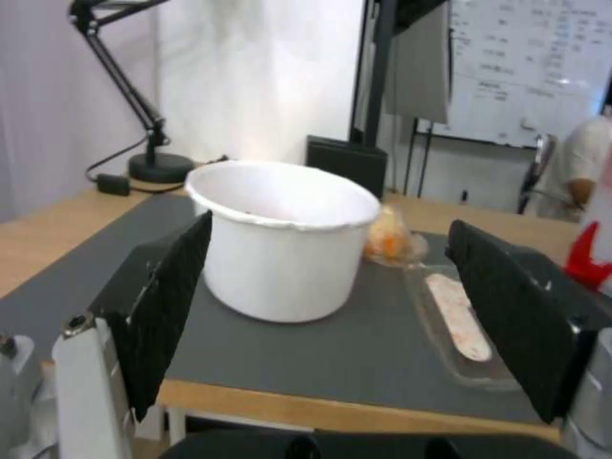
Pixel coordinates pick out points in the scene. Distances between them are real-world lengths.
What is the Euclidean distance between pixel (68, 64) and pixel (342, 143)? Answer: 73.3 cm
Say the depth of pixel (129, 34). Answer: 77.5 cm
Depth-wise, pixel (204, 224) or pixel (68, 64): which comes first? Answer: pixel (204, 224)
